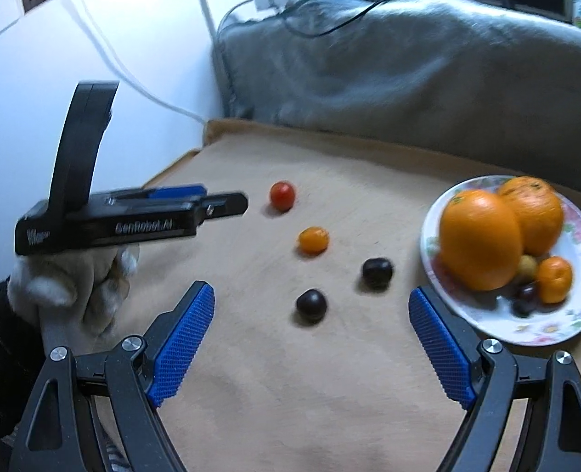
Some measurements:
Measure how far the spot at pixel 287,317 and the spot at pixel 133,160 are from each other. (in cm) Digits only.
37.1
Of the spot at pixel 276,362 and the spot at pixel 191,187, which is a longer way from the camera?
spot at pixel 191,187
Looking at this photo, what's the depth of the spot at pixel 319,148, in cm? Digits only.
38.6
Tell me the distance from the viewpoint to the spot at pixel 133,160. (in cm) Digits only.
40.9
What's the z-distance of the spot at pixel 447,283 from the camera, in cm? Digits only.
17.9
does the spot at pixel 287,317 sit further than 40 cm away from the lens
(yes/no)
No.
